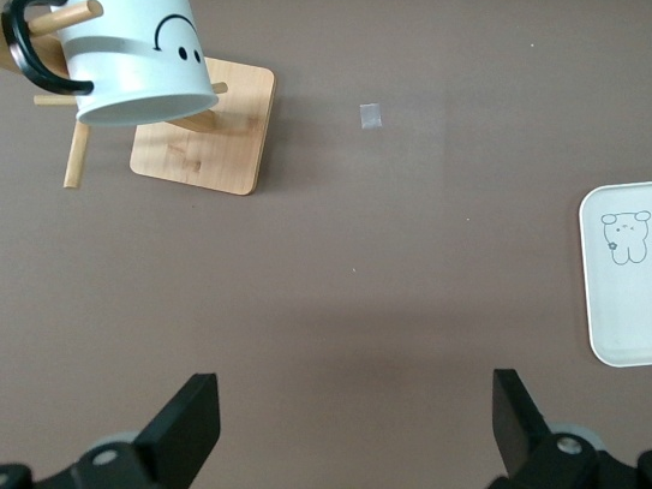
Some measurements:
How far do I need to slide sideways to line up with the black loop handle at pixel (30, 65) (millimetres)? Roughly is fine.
Left by 192 mm

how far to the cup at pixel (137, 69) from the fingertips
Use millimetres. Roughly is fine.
253 mm

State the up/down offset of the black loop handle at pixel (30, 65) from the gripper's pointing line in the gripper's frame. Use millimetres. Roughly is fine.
Up by 133 mm

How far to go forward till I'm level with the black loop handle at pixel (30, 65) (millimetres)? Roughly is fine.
109 mm

